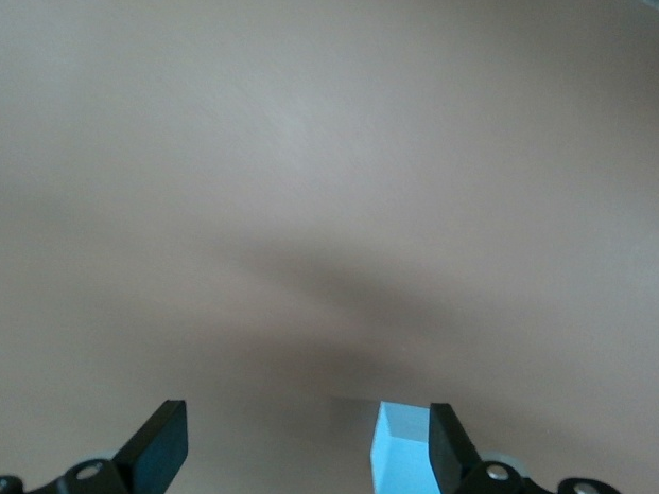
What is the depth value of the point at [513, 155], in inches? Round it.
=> 14 in.
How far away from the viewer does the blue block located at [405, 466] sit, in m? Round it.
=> 0.32 m.
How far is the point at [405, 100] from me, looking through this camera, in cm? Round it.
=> 35 cm.
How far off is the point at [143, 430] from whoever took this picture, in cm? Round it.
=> 12 cm.
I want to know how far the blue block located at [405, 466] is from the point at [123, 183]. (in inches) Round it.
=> 13 in.
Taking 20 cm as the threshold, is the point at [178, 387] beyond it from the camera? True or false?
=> True.
